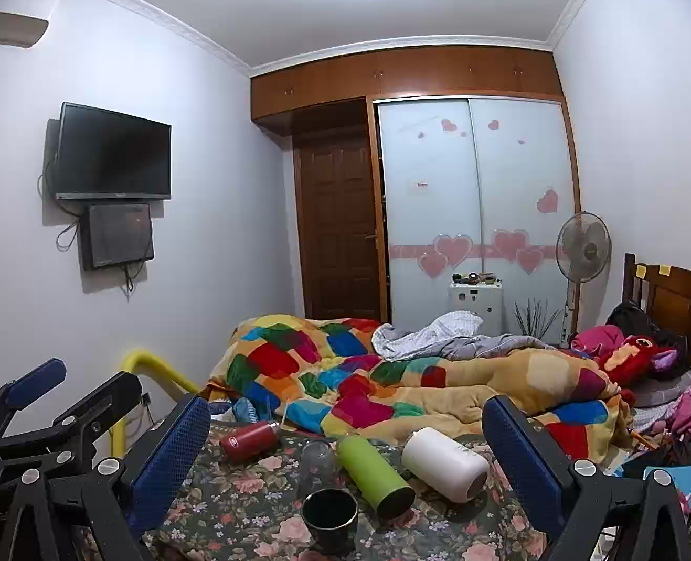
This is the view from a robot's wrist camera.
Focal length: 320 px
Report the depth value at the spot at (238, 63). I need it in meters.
around 2.14 m
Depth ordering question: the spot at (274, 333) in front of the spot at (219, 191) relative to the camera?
yes
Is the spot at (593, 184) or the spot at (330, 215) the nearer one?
the spot at (593, 184)
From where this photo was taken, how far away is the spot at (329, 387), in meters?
around 1.03 m
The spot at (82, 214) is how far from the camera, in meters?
around 1.05 m
